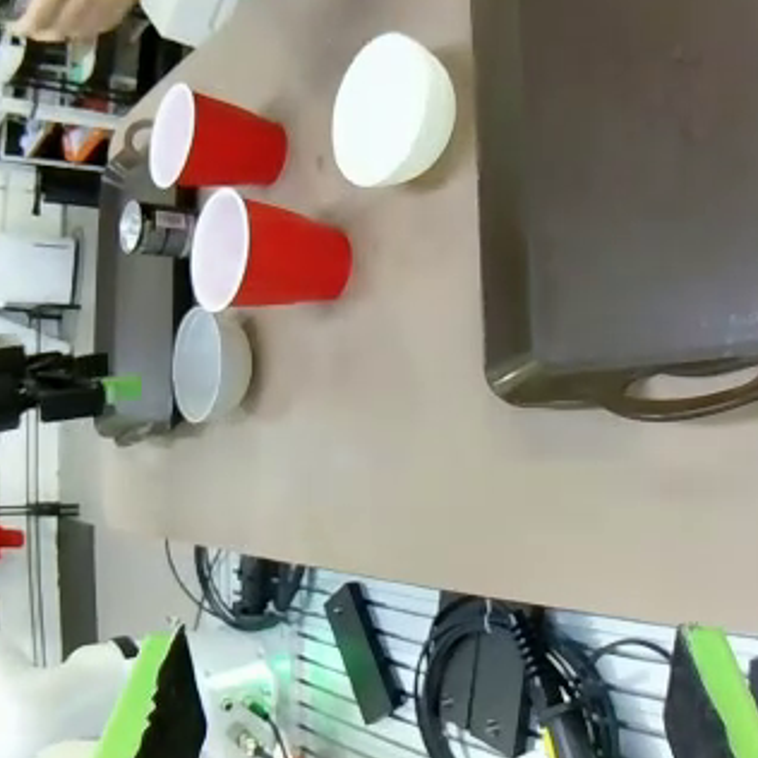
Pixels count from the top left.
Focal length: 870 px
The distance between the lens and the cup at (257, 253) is 63.9 centimetres.
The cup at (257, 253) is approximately 7.5 centimetres in width.
